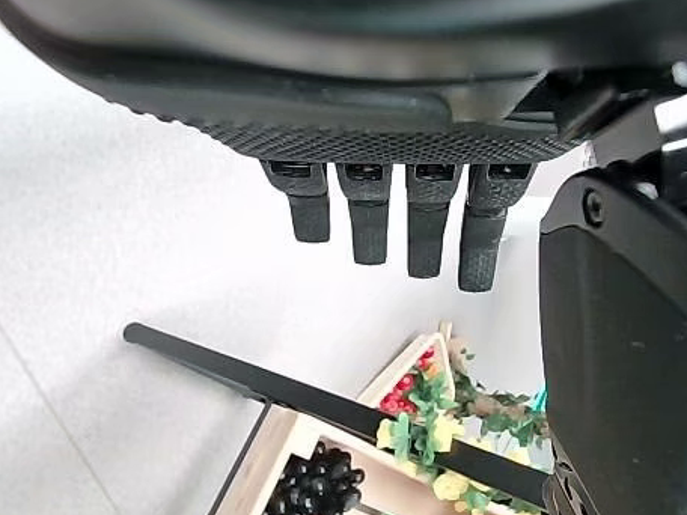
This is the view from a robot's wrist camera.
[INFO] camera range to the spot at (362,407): 48.0 centimeters
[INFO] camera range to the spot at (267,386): 54.9 centimeters
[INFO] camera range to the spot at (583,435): 7.4 centimeters
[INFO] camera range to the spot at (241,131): 8.3 centimeters
